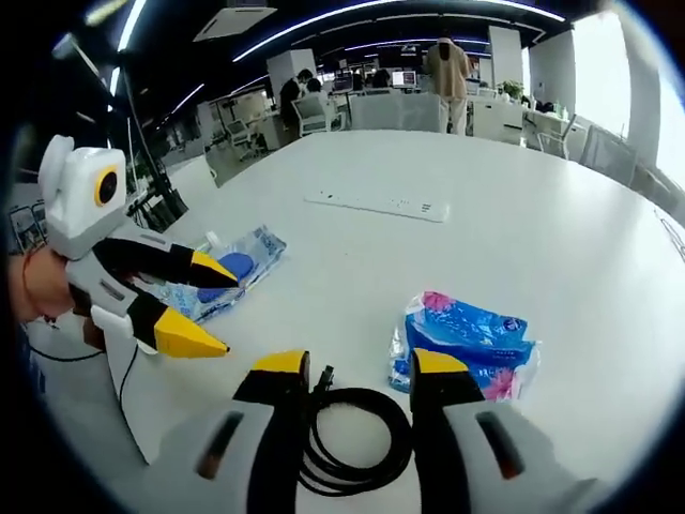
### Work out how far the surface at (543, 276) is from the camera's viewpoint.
~228 mm

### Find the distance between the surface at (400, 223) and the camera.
~359 mm

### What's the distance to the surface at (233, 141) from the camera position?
~3889 mm

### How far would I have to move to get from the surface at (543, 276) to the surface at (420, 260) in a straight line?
~185 mm

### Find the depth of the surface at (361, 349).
~214 mm

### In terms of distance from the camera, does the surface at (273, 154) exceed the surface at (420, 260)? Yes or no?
yes

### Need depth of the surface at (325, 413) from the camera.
~167 mm

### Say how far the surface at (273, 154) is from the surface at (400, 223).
~744 mm

